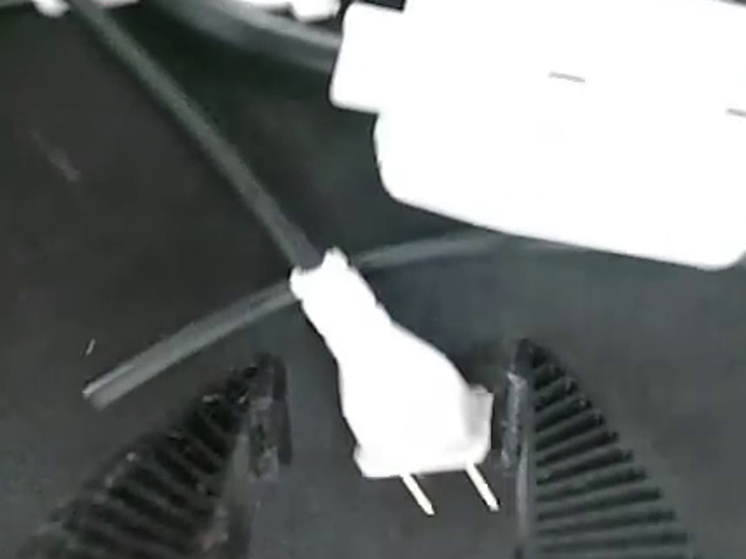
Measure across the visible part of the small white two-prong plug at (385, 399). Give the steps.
True size: about 2.0 cm
Endpoints: (353, 434), (434, 348)
Apparent size = sqrt((434 - 353)^2 + (434 - 348)^2) = 118 px
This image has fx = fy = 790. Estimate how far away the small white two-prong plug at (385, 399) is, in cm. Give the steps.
Distance = focal length * true size / apparent size = 790 * 2.0 / 118 = 13.4 cm
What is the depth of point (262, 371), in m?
0.124
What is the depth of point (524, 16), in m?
0.094
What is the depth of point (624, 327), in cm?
13.5
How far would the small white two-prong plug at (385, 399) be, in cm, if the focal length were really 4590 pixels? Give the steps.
Distance = focal length * true size / apparent size = 4590 * 2.0 / 118 = 77.8 cm
